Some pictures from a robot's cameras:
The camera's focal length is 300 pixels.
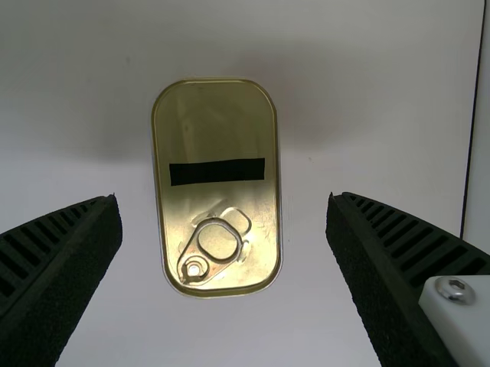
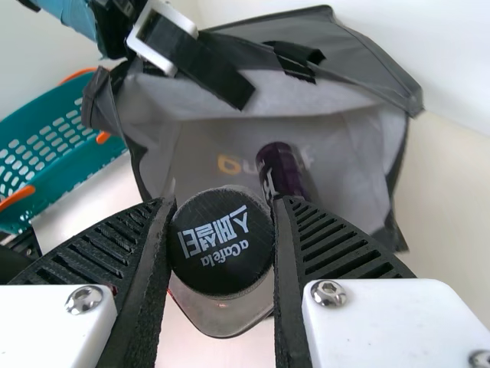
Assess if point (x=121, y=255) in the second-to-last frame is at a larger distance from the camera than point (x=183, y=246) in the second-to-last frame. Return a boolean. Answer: true
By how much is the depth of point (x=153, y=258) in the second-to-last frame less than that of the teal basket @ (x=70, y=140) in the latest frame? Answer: 52.8 centimeters
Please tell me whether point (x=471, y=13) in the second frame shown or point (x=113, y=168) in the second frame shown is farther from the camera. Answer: point (x=113, y=168) in the second frame shown
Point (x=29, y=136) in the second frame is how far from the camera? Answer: 66.2 centimeters
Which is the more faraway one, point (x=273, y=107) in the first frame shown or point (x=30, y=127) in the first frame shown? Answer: point (x=30, y=127) in the first frame shown
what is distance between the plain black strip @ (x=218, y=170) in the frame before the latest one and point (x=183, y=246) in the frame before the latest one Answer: 3.9 centimeters
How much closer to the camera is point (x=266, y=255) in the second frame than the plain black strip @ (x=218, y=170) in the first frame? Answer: 3.6 centimeters
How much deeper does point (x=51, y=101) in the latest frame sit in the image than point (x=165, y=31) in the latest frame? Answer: 44.7 centimeters
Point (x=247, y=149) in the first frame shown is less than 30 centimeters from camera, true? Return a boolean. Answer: true
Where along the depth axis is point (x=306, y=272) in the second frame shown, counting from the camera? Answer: 7.9 centimeters
